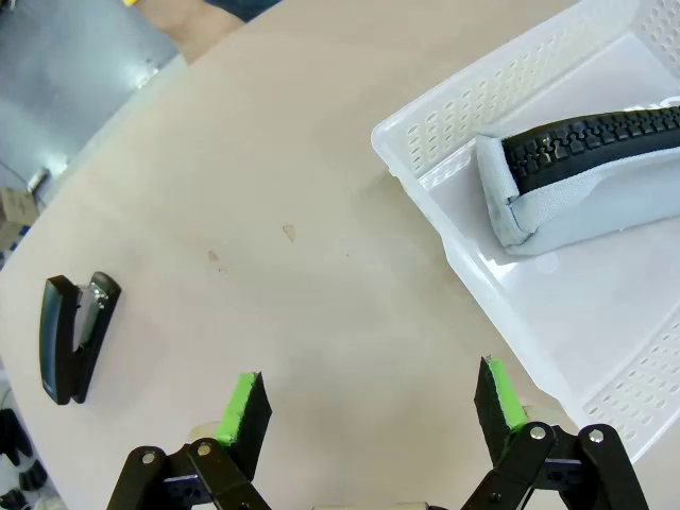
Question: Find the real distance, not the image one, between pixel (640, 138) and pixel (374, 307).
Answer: Approx. 182 millimetres.

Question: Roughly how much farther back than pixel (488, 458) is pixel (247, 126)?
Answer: Approx. 64 millimetres.

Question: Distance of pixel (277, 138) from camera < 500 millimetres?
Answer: Yes.

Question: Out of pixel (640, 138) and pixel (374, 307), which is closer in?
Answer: Pixel (640, 138).

